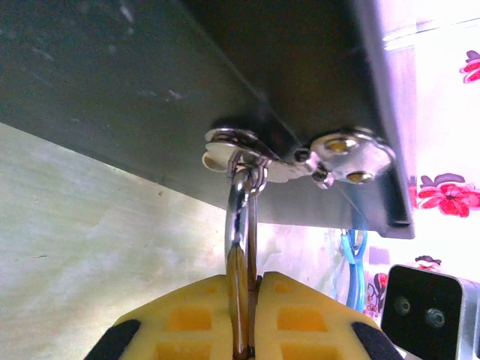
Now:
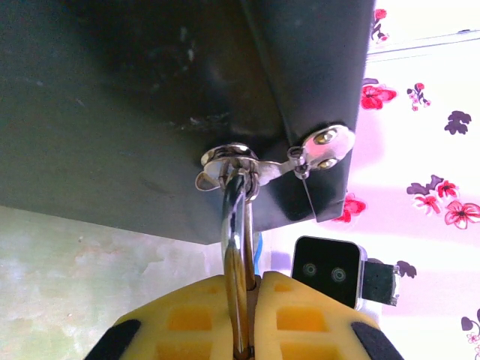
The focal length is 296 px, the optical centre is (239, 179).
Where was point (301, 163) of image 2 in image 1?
moved
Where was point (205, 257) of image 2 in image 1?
[314, 250]
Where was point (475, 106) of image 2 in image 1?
out of view
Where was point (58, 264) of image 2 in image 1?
[201, 253]
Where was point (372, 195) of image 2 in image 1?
out of view
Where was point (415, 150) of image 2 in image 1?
out of view
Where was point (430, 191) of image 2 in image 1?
out of view
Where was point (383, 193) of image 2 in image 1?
out of view
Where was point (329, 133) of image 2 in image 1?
moved
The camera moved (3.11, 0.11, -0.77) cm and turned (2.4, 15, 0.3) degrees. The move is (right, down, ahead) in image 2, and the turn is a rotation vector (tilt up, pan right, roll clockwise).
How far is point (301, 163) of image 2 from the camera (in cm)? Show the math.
In image 1: it moved, so can't triangulate
Depth by eye ≈ 7.1 cm
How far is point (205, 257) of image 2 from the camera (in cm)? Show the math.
In image 1: (314, 250)
Lens distortion: small
Without the rotation = (314, 250) rotated by (-2.4, -15, -0.3) degrees = (236, 261)
Parallax in x = 236 − 205 = 31 px
Pixels from centre = 236 − 239 = -3 px
Depth = (focal length × move right − pixels from centre × move ahead) / parallax = (296 × 3.11 − (-3) × (-0.77)) / 31 = (920.56 − 2.31) / 31 = 918.25 / 31 = 29.6 cm
